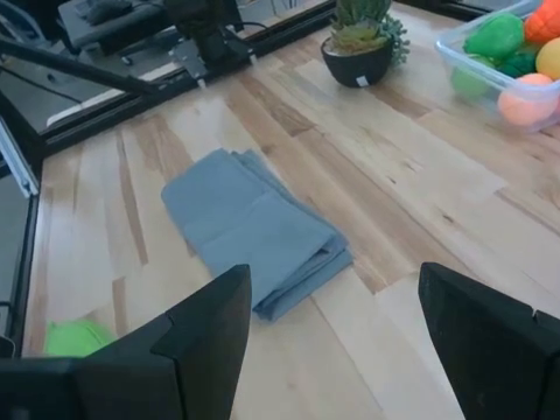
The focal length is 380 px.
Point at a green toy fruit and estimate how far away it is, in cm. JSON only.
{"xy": [494, 41], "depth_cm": 42.8}
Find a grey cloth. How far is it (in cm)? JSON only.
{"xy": [245, 223], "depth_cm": 39.2}
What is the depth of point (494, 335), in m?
0.071
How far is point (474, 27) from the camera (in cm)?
45.5
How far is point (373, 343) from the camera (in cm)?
29.2
